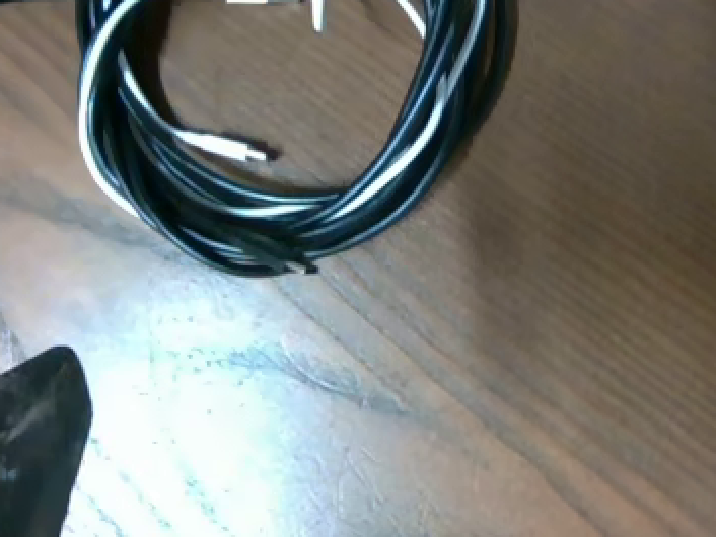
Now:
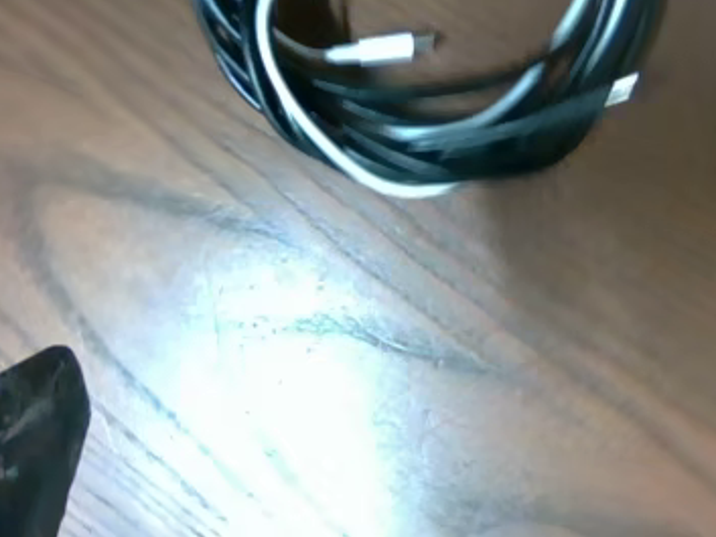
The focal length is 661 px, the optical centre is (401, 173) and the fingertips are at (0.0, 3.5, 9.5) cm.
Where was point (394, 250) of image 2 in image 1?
[330, 294]
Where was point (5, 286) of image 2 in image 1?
out of view
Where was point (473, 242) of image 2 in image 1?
[404, 291]
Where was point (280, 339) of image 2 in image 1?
[213, 371]
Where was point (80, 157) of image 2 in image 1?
[32, 180]
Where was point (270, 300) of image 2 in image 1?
[207, 333]
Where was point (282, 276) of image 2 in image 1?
[221, 310]
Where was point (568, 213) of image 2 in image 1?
[490, 271]
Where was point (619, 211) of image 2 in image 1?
[536, 272]
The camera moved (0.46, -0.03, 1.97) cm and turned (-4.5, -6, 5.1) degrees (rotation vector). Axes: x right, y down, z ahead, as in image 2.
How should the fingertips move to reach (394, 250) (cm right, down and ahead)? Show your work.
Match in image 1: (330, 294)
Lens distortion: small
Corrected for the turn = (330, 294) rotated by (4.5, 6, -5.1) degrees = (408, 243)
Shift in x = 408 - 394 = 14 px
Pixels from centre = 408 - 401 = 7 px
Depth = (focal length · move right - pixels from centre · move ahead) / shift = (661 · 0.46 - 7 · 1.97) / 14 = (304.06 - 13.79) / 14 = 290.27 / 14 = 20.7 cm
Right of the camera = (x - centre x) · depth / focal length = (394 - 401) · 20.7 / 661 = -0.2 cm
Down from the camera = (y - centre y) · depth / focal length = (250 - 173) · 20.7 / 661 = 2.4 cm
From the fingertips = (right, down, depth) - fingertips = (-0.2, 2.4, 20.7) - (0.0, 3.5, 9.5) = (-0.2, -1.1, 11.2) cm
Between the fingers? no
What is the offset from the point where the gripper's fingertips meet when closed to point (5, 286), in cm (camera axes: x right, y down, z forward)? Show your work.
Match in image 1: out of view, so can't triangulate
Estimated depth ≈ 23.4 cm
Right of the camera ≈ -14.2 cm
Down from the camera ≈ 4.1 cm
From the fingertips = (right, down, depth) - fingertips = (-14.2, 4.1, 23.4) - (0.0, 3.5, 9.5) = (-14.2, 0.6, 13.9) cm
Between the fingers? no
